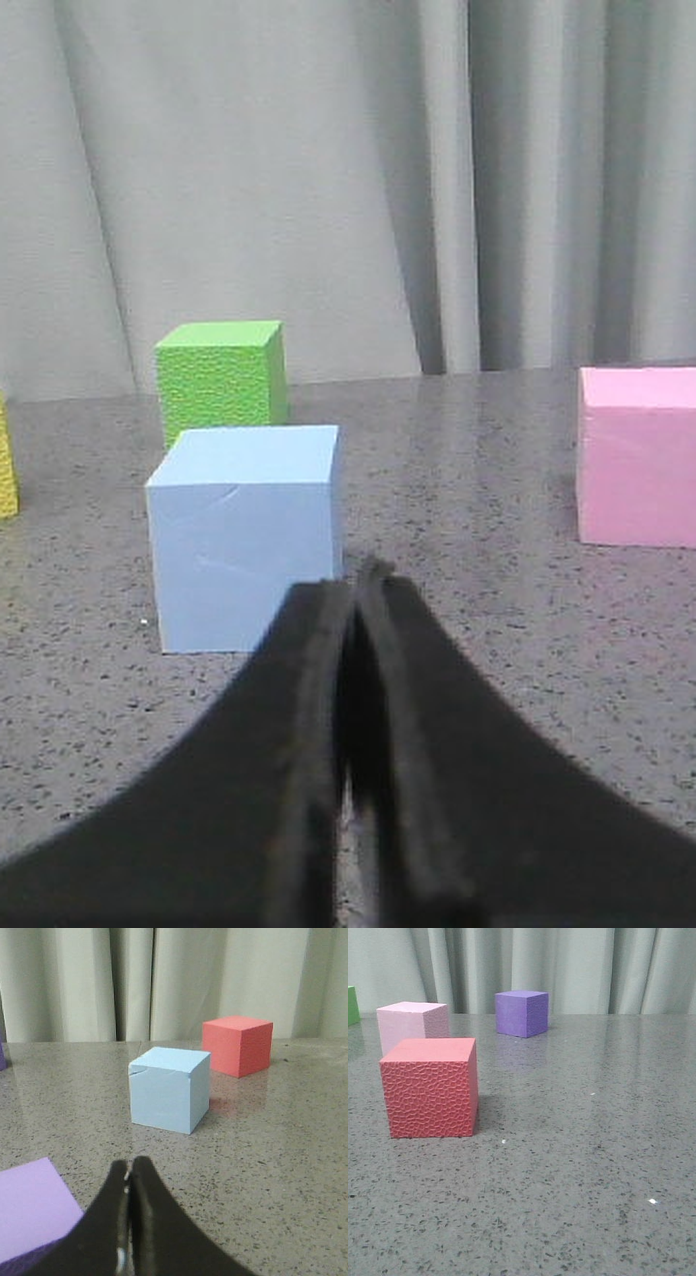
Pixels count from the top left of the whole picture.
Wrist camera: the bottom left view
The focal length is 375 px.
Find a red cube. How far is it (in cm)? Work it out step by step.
Location: (237, 1045)
Opposite edges: (202, 1046), (271, 1046)
Apparent size = 271 − 202 = 69 px
Real size ≈ 8.4 cm
Distance = focal length × real size ÷ apparent size = 375 × 8.4 ÷ 69 = 45.7 cm
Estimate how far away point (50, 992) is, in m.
0.650
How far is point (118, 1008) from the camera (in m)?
0.642
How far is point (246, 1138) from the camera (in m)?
0.327
